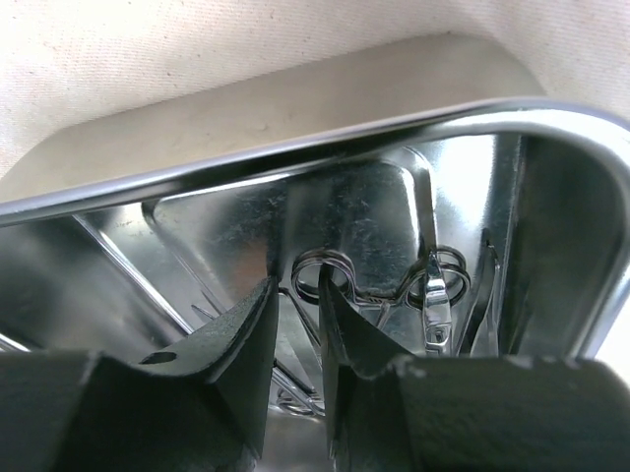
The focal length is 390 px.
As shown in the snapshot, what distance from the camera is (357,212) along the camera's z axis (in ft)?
0.401

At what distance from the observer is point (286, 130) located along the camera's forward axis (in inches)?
2.98

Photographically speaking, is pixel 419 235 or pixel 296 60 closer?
pixel 296 60

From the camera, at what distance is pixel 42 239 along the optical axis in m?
0.130

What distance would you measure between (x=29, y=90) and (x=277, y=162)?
0.076m

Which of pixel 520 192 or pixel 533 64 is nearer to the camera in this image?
pixel 533 64

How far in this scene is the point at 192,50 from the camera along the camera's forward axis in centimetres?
8.8

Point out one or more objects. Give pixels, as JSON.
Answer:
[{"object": "ring handle", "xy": [313, 267]}]

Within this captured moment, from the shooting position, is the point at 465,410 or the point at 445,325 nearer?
the point at 465,410

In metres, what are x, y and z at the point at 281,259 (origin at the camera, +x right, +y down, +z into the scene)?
(-0.012, 0.007, 0.143)

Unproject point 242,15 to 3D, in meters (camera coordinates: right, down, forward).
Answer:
(-0.015, -0.048, 0.082)

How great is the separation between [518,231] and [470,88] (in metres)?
0.066

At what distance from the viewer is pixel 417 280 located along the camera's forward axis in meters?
0.147

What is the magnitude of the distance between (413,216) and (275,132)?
0.062 metres

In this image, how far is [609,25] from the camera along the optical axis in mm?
77

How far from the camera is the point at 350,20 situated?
0.081 metres

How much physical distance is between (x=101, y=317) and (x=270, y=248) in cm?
8.5

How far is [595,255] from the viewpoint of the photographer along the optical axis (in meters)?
0.079
